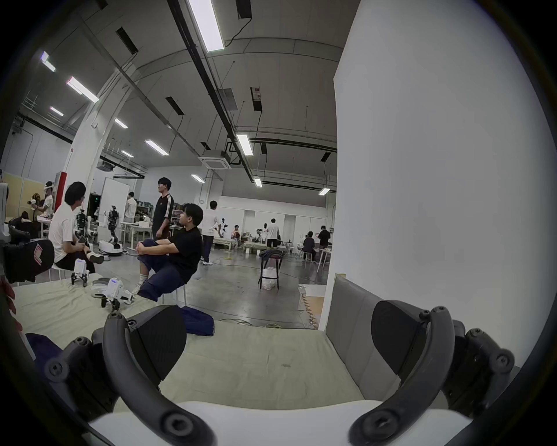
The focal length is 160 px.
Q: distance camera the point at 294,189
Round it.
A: Maybe 342 in.
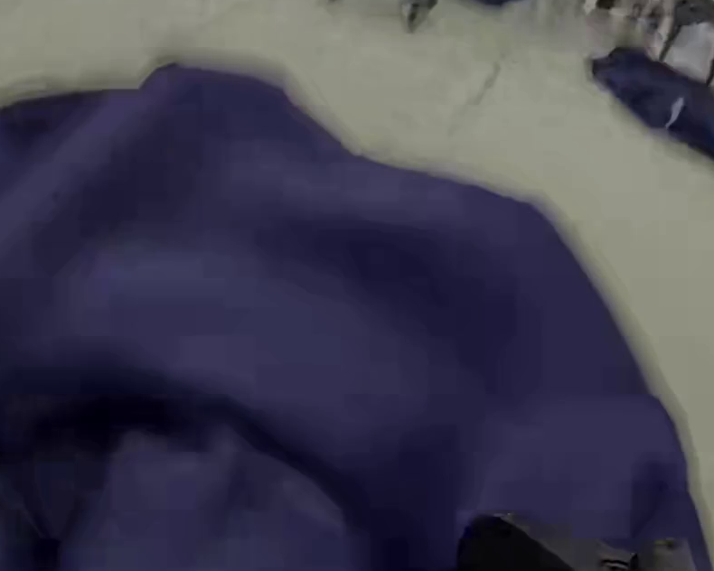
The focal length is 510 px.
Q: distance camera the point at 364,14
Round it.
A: Maybe 25 in.
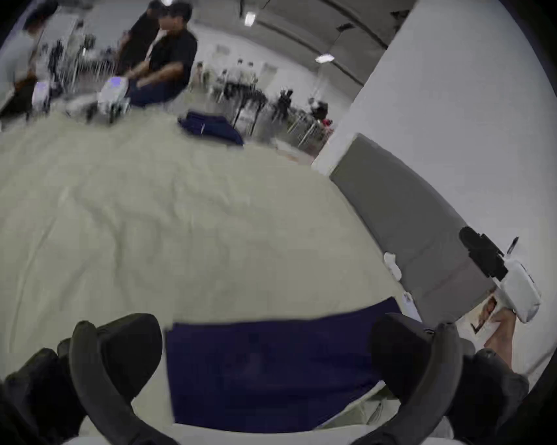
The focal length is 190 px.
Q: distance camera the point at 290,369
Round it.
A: Maybe 8 in.
